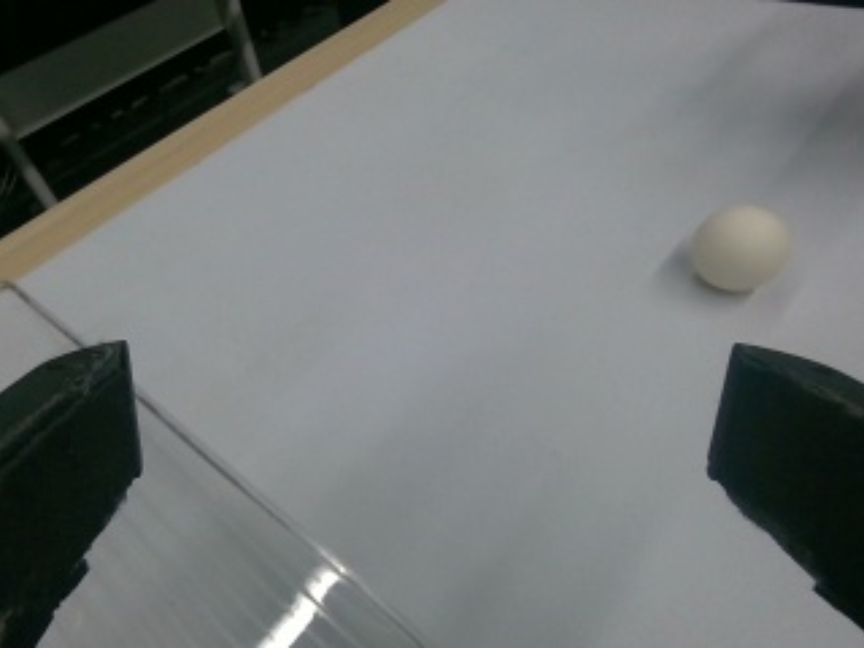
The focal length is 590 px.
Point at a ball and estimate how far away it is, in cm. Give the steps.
Position in the image: (741, 249)
Opposite edges: (712, 213), (766, 284)
Apparent size = √((766 - 712)² + (284 - 213)²) = 89 px
Real size ≈ 4.0 cm
Depth = focal length × real size / apparent size = 590 × 4.0 / 89 = 26.5 cm
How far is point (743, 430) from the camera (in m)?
0.080
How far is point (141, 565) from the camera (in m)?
0.242
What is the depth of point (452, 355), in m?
0.293
